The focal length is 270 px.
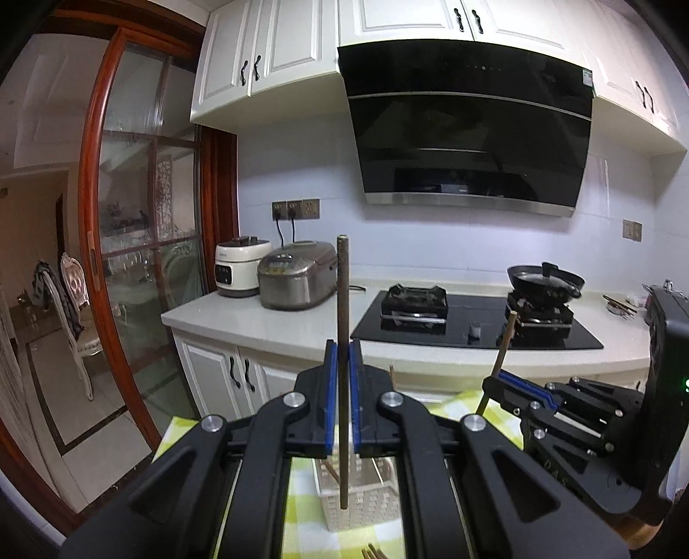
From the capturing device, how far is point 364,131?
32.44 inches

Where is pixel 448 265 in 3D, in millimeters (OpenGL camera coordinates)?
(452, 79, -1086)

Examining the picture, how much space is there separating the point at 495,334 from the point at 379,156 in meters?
0.715

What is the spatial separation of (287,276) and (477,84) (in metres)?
0.915

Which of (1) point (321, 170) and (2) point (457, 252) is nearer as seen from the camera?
(2) point (457, 252)

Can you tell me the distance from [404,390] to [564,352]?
470mm

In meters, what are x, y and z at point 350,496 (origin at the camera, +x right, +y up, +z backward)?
(0.008, -0.244, -0.232)

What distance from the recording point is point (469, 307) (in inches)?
35.16

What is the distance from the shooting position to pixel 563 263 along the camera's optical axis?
0.904 m

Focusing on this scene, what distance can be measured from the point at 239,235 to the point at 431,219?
0.997 m

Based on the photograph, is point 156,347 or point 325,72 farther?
point 156,347

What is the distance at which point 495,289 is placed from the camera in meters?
1.015

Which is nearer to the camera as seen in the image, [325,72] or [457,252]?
[325,72]

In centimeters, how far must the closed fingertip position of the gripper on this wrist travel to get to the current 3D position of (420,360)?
51.8

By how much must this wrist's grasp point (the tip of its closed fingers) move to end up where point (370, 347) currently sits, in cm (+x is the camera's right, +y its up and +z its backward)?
(6.9, -12.9, -53.1)

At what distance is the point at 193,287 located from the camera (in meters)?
1.277

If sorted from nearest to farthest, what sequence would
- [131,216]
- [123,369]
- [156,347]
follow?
1. [123,369]
2. [131,216]
3. [156,347]

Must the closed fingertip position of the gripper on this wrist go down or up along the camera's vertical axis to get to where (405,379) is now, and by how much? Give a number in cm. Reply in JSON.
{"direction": "down", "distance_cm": 21.1}

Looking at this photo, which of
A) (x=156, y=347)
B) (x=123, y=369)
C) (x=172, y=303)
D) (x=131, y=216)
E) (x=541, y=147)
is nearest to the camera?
(x=541, y=147)

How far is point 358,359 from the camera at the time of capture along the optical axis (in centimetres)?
10.6

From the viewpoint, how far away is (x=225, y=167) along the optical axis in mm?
1251

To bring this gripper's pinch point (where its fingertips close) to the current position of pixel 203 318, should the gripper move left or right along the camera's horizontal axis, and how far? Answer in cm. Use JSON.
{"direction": "left", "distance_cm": 51.2}

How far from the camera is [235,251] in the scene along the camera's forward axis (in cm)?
103.0

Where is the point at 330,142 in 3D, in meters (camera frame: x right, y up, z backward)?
(-0.062, 0.647, -1.101)

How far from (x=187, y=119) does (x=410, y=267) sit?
4.446 ft

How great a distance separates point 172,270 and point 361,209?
96.0 cm

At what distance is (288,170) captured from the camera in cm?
119.7
